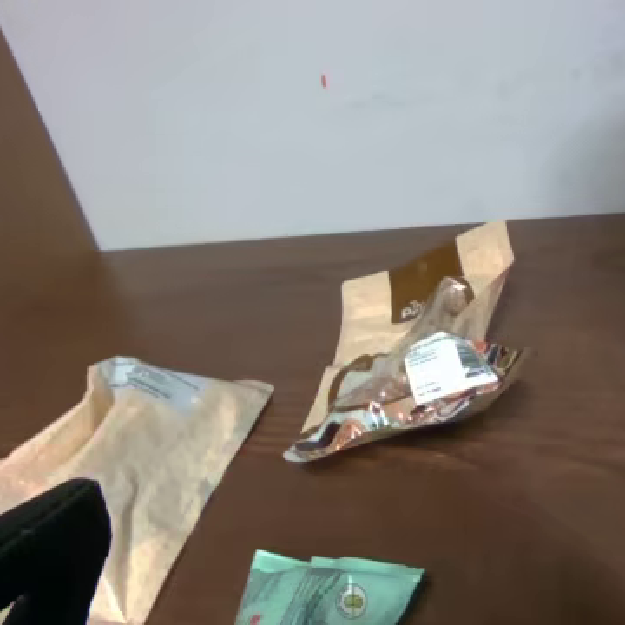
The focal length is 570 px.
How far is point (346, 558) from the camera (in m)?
0.288
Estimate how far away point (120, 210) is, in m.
0.707
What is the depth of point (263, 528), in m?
0.314
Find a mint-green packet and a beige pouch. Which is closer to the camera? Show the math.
Mint-green packet: pixel (327, 591), depth ~ 23.2 cm
Beige pouch: pixel (153, 431), depth ~ 35.1 cm
Depths: 23.2 < 35.1
Closer to the camera: mint-green packet
